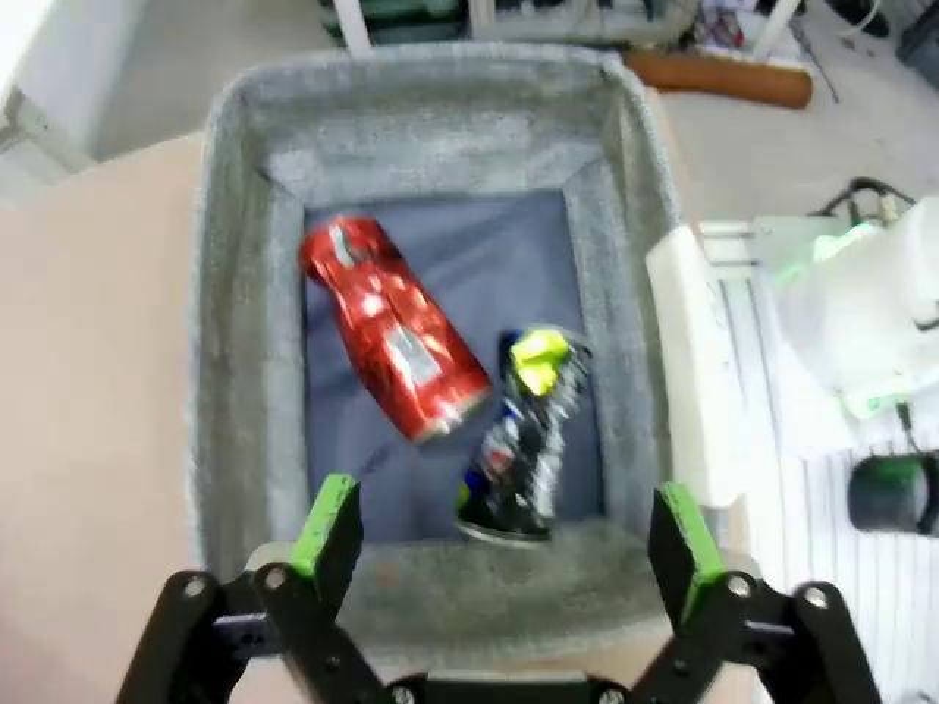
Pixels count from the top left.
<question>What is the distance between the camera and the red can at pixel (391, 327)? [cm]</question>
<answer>25.5 cm</answer>
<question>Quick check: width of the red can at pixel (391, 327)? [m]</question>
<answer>0.050 m</answer>
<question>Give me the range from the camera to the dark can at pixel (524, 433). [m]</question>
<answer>0.246 m</answer>
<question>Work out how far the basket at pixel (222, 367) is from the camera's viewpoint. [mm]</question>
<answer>231 mm</answer>
